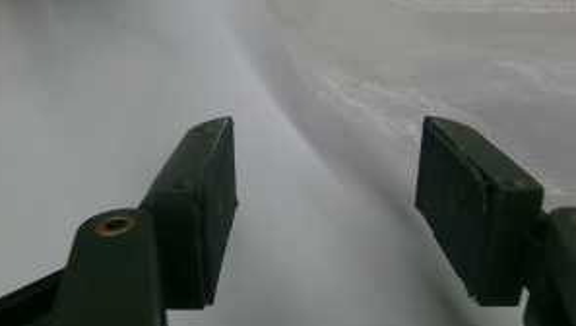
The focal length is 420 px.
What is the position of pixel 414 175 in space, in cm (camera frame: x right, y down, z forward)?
(4.1, 0.4, 13.5)

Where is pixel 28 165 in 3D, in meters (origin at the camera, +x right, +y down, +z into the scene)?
(-0.113, 0.001, 0.187)

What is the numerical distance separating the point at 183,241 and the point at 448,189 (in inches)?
2.01

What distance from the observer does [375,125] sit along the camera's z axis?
14.6cm

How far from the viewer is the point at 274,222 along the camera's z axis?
5.60 inches

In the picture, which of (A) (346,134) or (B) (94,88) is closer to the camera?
(A) (346,134)

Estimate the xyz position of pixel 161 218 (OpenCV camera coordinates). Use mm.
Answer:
(-21, 9, 71)

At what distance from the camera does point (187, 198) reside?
0.071 meters

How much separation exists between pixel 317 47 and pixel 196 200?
0.370 ft

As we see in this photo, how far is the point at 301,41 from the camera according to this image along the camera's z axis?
0.171 m

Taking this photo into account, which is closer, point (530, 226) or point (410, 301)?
point (530, 226)

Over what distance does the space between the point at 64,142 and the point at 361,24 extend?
5.38 inches

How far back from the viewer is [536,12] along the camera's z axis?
0.479 ft

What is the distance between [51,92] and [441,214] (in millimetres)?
191

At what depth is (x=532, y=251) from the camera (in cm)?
6.8

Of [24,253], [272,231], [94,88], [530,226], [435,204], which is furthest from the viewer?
[94,88]

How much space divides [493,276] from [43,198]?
171 mm

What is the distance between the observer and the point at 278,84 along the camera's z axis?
0.165 m

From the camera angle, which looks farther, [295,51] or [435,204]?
[295,51]

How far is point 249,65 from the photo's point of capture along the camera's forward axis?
0.174m

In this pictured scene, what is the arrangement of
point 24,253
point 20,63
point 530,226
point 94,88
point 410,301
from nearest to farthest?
point 530,226
point 410,301
point 24,253
point 94,88
point 20,63

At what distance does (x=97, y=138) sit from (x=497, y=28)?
0.541ft

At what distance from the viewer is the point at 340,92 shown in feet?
0.511
